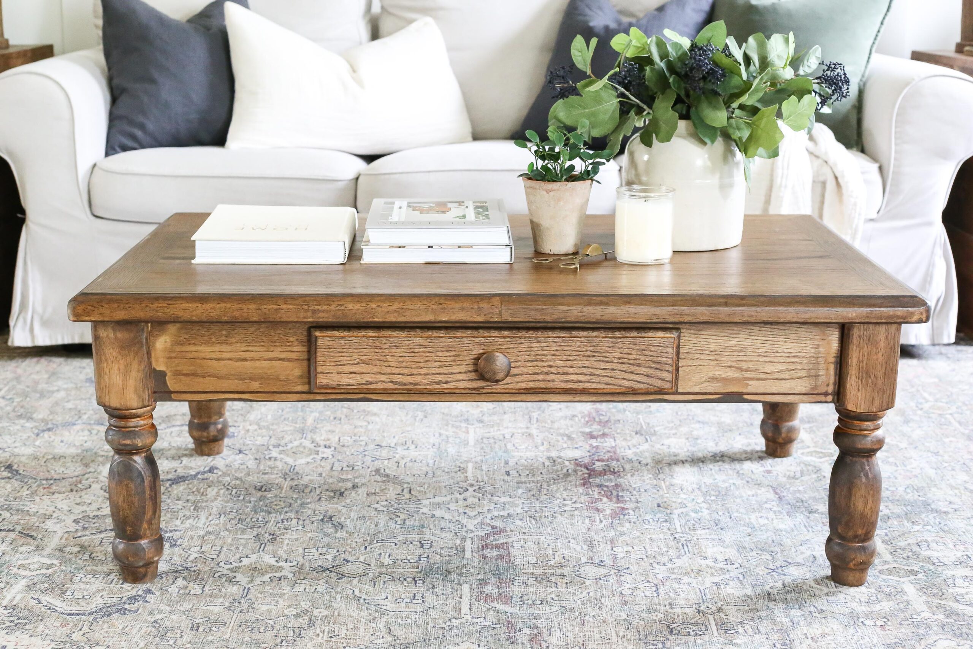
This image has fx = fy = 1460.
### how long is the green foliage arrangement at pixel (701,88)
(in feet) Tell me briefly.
1.6 ft end to end.

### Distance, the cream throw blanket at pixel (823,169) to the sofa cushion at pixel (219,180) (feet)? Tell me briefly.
approx 4.4 ft

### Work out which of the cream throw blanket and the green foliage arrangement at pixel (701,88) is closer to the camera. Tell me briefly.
The green foliage arrangement is nearer.

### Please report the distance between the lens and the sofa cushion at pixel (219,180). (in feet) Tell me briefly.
Somewhere near 10.7 ft.

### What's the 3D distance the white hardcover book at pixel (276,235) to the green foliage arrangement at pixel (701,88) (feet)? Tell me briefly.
I get 2.3 ft.

